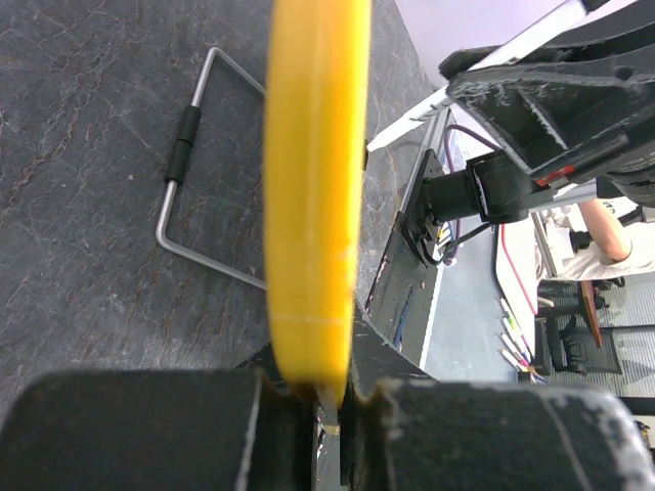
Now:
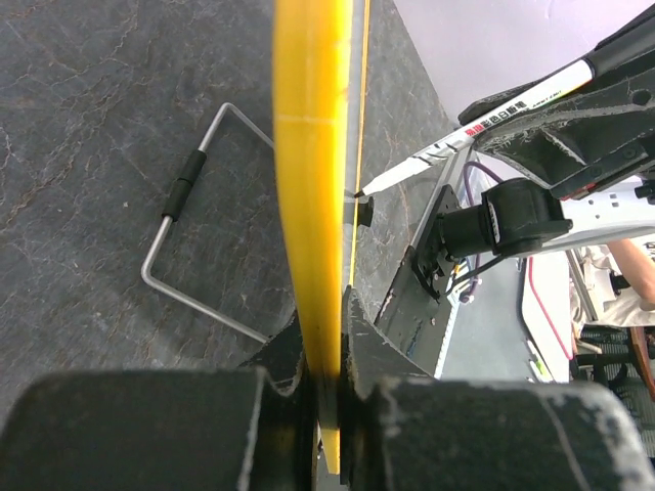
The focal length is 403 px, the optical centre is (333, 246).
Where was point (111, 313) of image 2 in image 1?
[127, 294]
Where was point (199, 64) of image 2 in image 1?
[191, 20]
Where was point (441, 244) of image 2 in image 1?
[428, 209]
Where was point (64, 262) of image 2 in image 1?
[75, 242]
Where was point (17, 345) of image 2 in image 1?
[37, 332]
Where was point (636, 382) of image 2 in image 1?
[583, 330]
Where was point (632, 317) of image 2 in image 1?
[588, 272]
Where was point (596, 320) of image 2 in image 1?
[555, 276]
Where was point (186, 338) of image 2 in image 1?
[202, 315]
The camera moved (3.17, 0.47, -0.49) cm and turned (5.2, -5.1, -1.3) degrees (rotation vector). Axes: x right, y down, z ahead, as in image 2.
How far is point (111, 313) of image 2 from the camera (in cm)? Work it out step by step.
Same point in image 1: (127, 294)
Lens distortion: small
Without the rotation = (127, 294) rotated by (-5.2, 5.1, 1.3) degrees = (166, 325)
Disparity in x = 166 − 111 = 55 px
Pixels from centre = 166 − 333 = -167 px
Depth = (focal length × move right − pixels from centre × move ahead) ÷ disparity = (403 × 3.17 − (-167) × (-0.49)) ÷ 55 = (1277.51 − 81.83) ÷ 55 = 1195.68 ÷ 55 = 21.7 cm
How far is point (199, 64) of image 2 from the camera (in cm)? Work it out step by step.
Same point in image 1: (191, 20)
Lens distortion: small
Without the rotation = (191, 20) rotated by (-5.2, 5.1, 1.3) degrees = (240, 68)
Disparity in x = 240 − 199 = 41 px
Pixels from centre = 240 − 333 = -93 px
Depth = (focal length × move right − pixels from centre × move ahead) ÷ disparity = (403 × 3.17 − (-93) × (-0.49)) ÷ 41 = (1277.51 − 45.57) ÷ 41 = 1231.94 ÷ 41 = 30.0 cm
